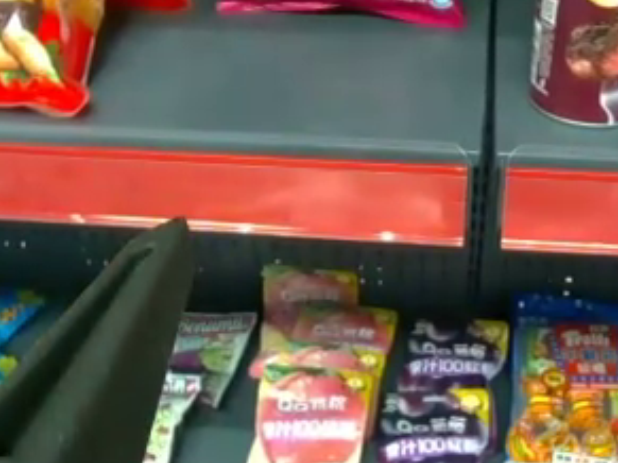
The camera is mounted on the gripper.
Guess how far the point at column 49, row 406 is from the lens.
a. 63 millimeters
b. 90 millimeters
b
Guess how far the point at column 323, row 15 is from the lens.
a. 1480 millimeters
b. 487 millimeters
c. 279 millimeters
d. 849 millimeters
b
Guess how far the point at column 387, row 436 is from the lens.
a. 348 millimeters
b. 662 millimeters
b
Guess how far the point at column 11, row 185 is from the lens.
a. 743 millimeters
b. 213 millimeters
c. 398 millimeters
c
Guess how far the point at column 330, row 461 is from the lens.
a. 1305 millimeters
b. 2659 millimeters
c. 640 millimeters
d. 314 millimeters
c
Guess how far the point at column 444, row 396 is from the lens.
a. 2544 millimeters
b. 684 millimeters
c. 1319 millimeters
b
